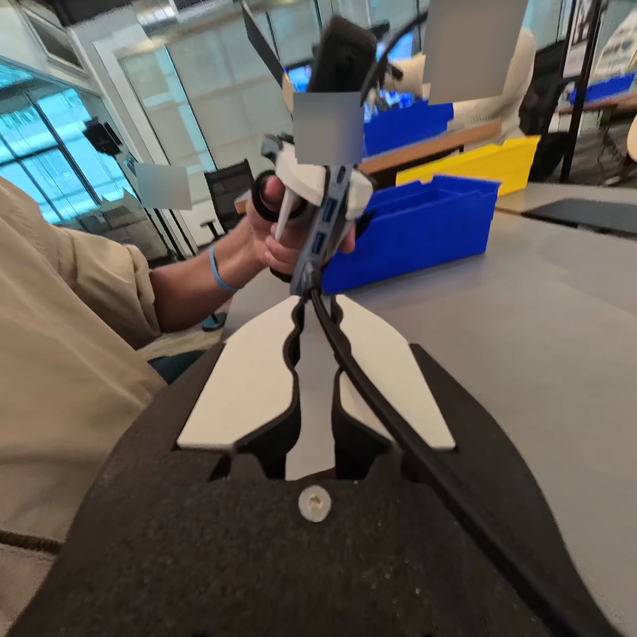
Which object, the hub at (329, 210) or the dark mat at (586, 213), has more distance to the camera? Tell me briefly.
Answer: It's the dark mat.
What's the z-distance of the yellow bin at (475, 165) from the camera? Tell me briefly.
Answer: Its depth is about 58.9 centimetres.
Nearer to camera: the spot at pixel (220, 285), or the spot at pixel (331, 282)? Tell me briefly.
Answer: It's the spot at pixel (220, 285).
How far is the spot at pixel (50, 227) from where the picture was taken? Tell me briefly.
Answer: Maybe 31.4 centimetres.
hey which is further back, the spot at pixel (44, 271) or the spot at pixel (173, 49)
Tell me briefly.
Answer: The spot at pixel (173, 49) sits farther back.
What's the camera's distance to the spot at pixel (132, 97)? Tell me briefly.
Answer: Looks like 385.3 centimetres.
